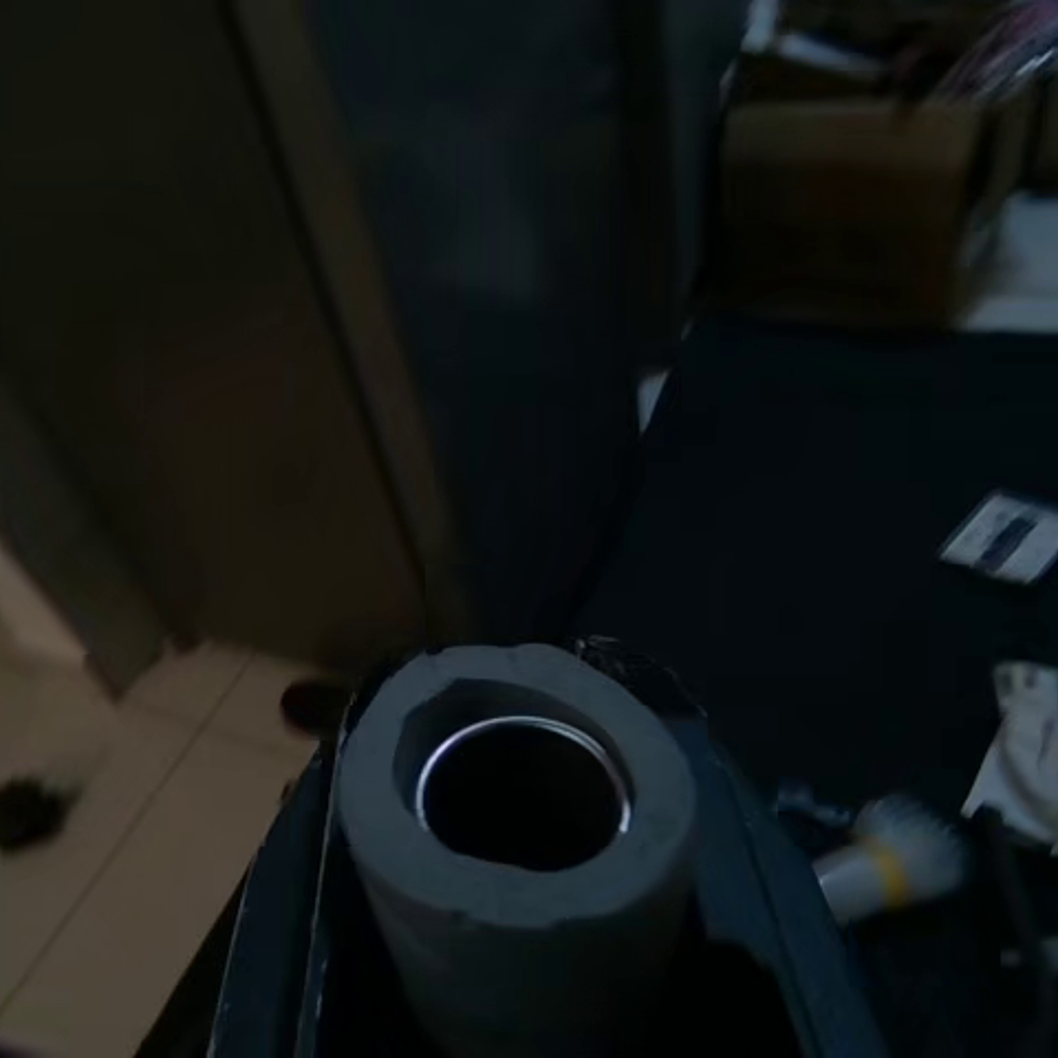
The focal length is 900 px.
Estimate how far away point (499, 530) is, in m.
0.92
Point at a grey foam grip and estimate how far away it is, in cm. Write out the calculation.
Pixel: (521, 959)
Endpoints: (353, 851), (691, 851)
Span in the image = 691 − 353 = 338 px
True span ≈ 2.3 cm
Depth = focal length × true span / span in the image = 900 × 2.3 / 338 = 6.1 cm
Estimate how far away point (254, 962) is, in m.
0.06
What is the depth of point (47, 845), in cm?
109.1
